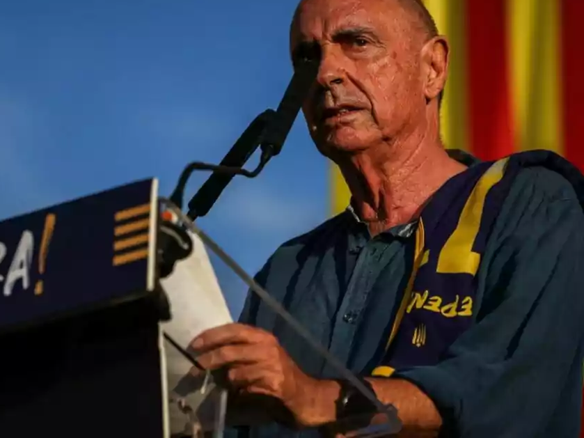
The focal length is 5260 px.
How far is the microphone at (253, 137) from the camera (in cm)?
585.2
